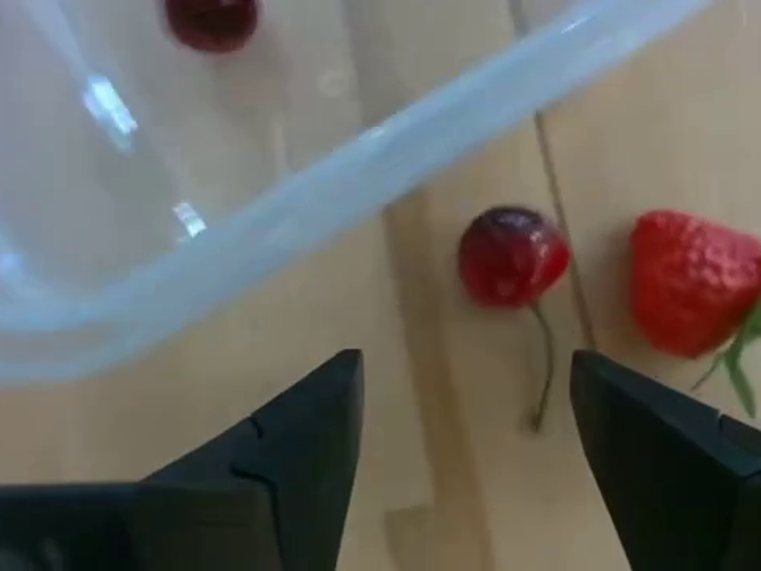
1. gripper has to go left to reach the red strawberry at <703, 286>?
no
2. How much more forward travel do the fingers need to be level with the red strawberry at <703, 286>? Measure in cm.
1.4 centimetres along the approach axis.
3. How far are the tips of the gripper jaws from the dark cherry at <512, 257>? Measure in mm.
It measures 28 millimetres.
